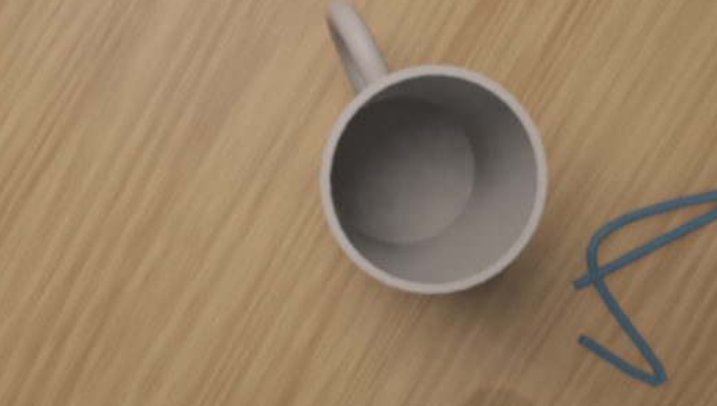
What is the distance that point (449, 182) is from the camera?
0.359 metres

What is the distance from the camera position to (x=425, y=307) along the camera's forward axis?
0.367 m

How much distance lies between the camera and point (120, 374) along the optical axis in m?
0.363

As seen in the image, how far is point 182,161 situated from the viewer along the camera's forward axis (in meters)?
0.357

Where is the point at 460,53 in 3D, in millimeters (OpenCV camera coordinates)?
(49, -71, 358)

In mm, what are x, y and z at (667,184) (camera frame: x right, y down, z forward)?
(152, -9, 367)

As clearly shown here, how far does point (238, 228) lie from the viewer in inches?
14.18

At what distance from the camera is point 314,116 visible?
0.358 meters

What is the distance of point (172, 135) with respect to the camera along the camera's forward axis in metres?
0.356

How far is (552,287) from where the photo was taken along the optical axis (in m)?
0.369
